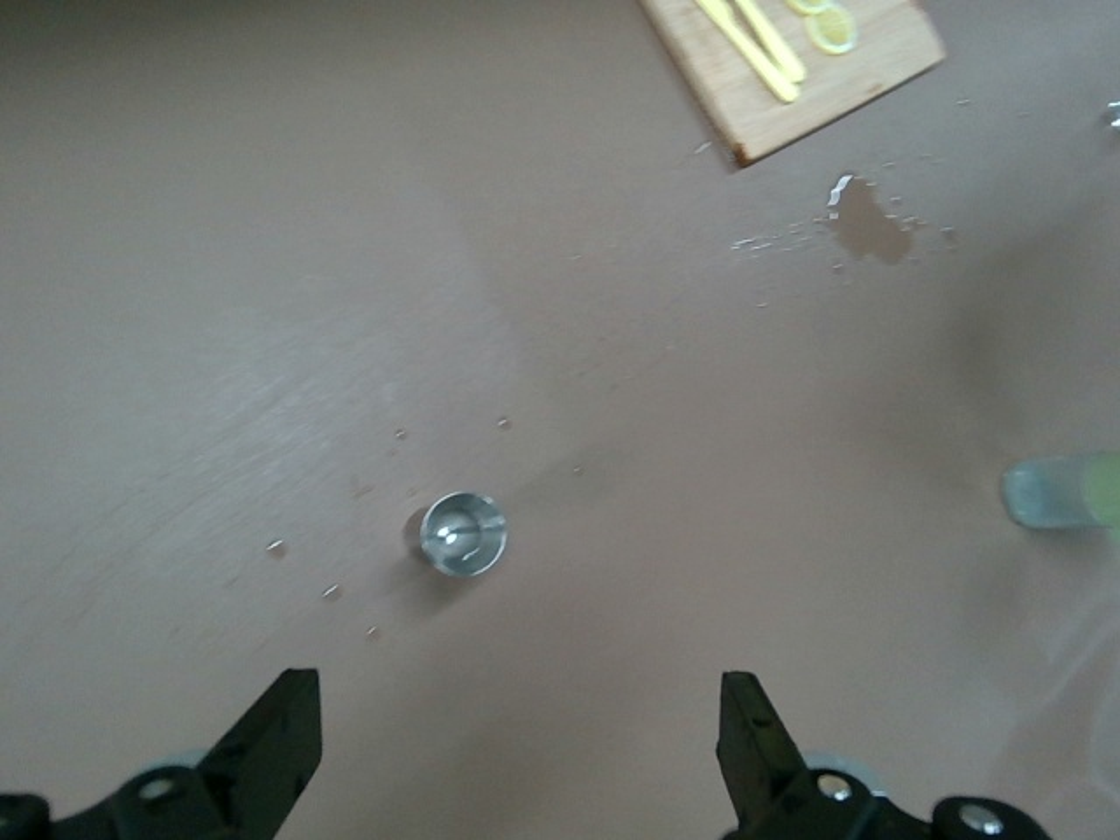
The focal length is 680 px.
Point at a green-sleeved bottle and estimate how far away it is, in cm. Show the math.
Location: (1063, 494)
Opposite edges: (1060, 457), (1060, 529)
Apparent span = 529 - 457 = 72 px
Real span ≈ 7.2 cm
Depth = focal length * real span / apparent span = 680 * 7.2 / 72 = 68.0 cm
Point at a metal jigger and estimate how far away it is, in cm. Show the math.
Location: (466, 534)
Opposite edges: (419, 534), (506, 534)
Apparent span = 506 - 419 = 87 px
Real span ≈ 6.4 cm
Depth = focal length * real span / apparent span = 680 * 6.4 / 87 = 50.0 cm
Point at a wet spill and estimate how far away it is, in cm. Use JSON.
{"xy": [868, 219], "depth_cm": 69.0}
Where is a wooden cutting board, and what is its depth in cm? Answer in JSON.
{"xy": [874, 62], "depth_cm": 70.1}
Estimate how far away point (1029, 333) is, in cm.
75.3
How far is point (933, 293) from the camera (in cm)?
70.8
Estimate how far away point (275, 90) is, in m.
0.500
